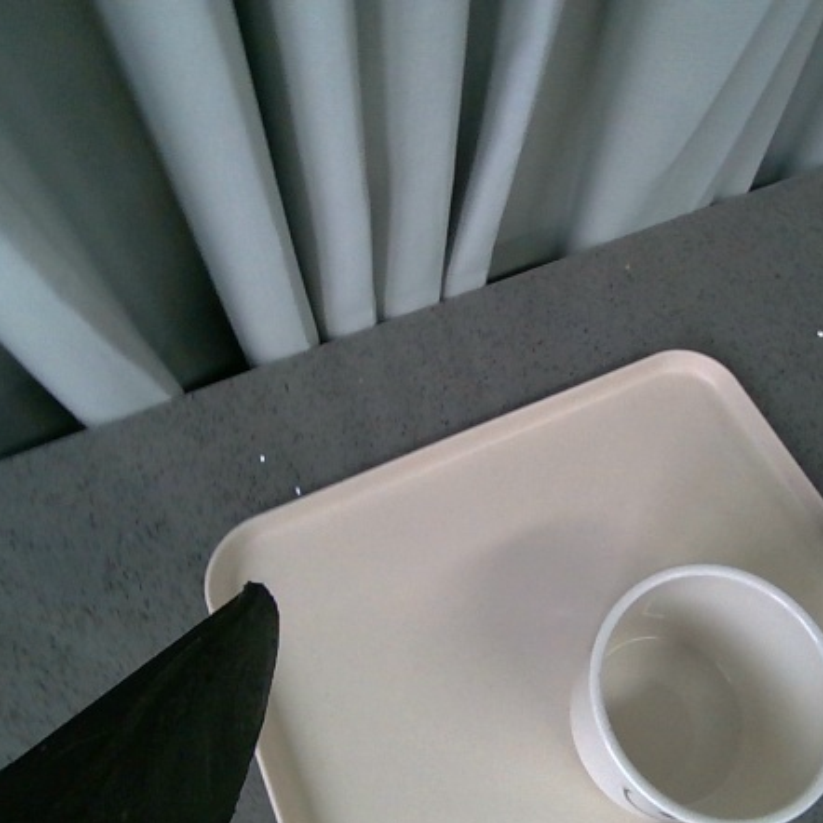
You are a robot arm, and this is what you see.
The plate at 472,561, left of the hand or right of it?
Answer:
left
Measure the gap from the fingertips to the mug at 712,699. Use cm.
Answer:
27.6cm
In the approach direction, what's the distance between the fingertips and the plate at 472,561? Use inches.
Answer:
8.7in
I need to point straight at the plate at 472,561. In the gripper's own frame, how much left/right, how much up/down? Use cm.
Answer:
2.5cm to the left / 16.4cm down
